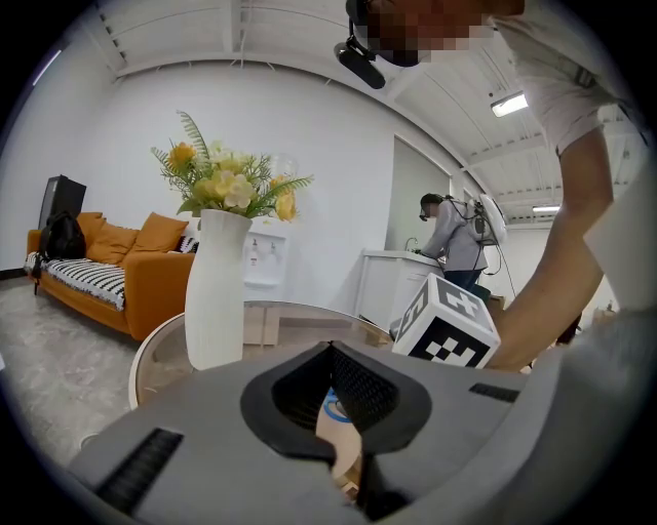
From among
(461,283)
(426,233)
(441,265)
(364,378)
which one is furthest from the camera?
(426,233)

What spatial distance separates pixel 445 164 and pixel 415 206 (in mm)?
1317

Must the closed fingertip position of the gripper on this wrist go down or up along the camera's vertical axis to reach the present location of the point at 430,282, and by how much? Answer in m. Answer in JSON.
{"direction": "up", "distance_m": 0.036}

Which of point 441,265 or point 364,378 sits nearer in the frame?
point 364,378

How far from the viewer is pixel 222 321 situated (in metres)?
0.18

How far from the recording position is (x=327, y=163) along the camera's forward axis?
1305mm

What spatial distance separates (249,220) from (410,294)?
3.985ft

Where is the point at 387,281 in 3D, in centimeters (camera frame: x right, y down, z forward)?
(46.1, 14.9, 115.8)

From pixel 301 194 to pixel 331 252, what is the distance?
1.890ft

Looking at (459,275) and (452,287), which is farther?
(459,275)

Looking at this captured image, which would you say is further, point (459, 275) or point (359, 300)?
point (359, 300)

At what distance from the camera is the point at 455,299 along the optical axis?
0.10 metres

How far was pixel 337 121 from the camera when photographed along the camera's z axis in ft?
4.25

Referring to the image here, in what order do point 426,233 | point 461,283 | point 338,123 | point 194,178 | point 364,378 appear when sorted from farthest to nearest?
point 426,233
point 338,123
point 461,283
point 194,178
point 364,378

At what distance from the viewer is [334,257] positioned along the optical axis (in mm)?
1398

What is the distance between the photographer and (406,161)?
68.34 inches

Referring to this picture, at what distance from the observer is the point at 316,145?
4.111 feet

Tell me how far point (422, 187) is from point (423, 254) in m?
1.31

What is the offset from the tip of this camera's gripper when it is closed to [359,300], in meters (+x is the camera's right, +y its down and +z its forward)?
(0.294, 0.320, 1.341)

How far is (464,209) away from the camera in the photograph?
0.95 metres

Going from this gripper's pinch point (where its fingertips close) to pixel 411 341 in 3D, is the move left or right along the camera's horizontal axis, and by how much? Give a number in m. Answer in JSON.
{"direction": "right", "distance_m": 0.050}

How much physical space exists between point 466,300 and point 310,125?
1.79m

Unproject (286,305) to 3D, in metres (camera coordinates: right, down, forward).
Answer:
(-0.165, 0.170, 0.592)

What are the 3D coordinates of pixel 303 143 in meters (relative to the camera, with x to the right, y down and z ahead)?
(-0.232, -1.106, 1.210)

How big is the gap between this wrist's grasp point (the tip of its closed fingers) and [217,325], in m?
0.18

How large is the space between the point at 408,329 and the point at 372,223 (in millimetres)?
1517

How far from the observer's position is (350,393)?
0.256ft
